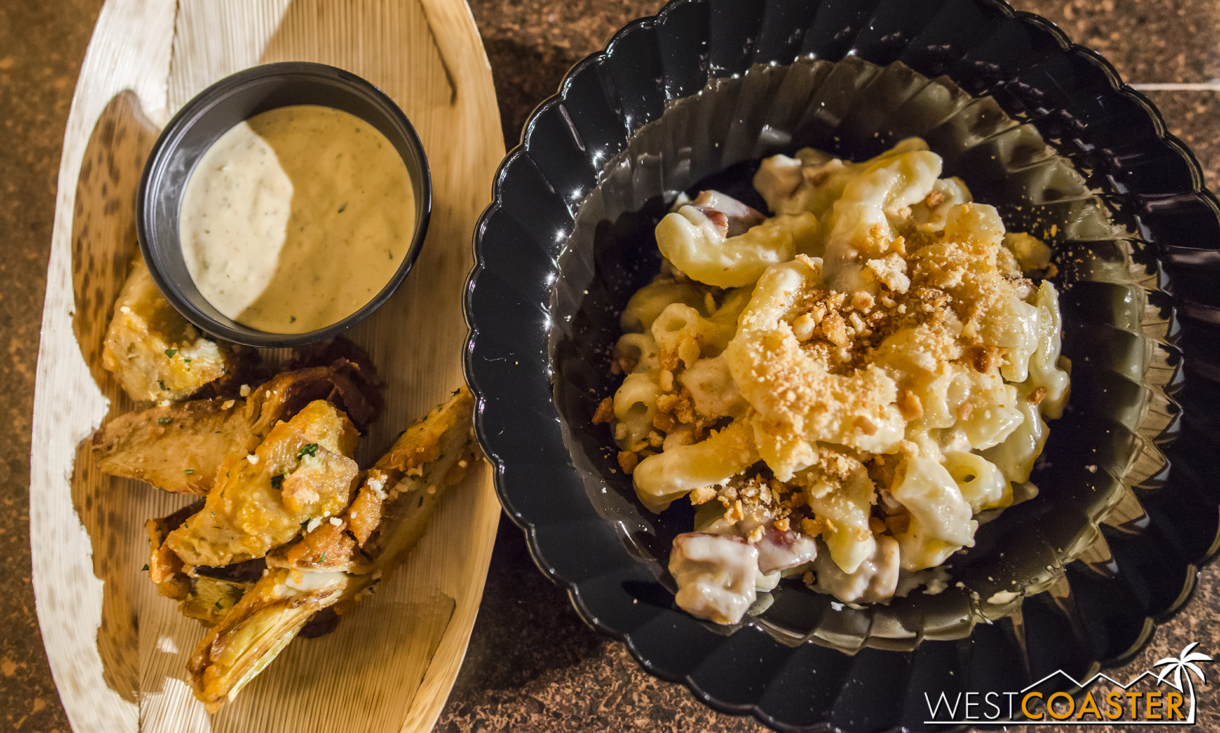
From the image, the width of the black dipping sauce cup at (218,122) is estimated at 6.4 centimeters.
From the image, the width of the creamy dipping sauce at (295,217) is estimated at 5.2 centimeters.
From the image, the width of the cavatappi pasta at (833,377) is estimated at 9.5 centimeters.
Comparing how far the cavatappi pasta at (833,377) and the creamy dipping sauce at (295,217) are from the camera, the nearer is the cavatappi pasta.
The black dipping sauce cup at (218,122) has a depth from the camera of 17.6 centimeters.
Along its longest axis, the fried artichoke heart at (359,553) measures 8.4 centimeters.
